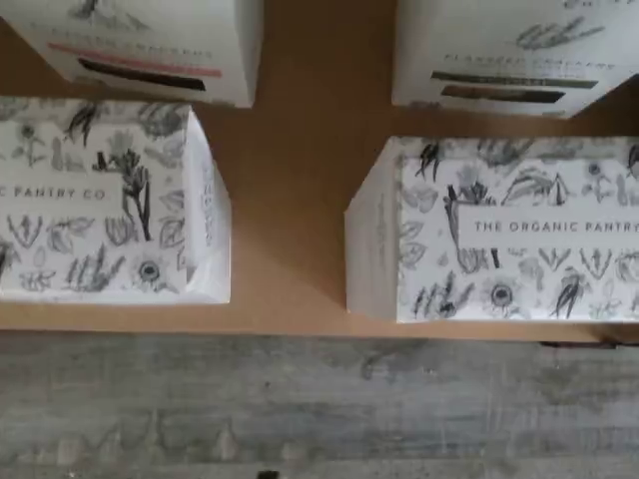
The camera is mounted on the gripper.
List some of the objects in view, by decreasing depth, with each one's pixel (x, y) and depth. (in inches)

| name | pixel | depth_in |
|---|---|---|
| white patterned box | [556, 58] | 12.3 |
| white patterned box | [189, 50] | 12.0 |
| white patterned box | [526, 230] | 8.1 |
| white patterned box | [102, 202] | 7.7 |

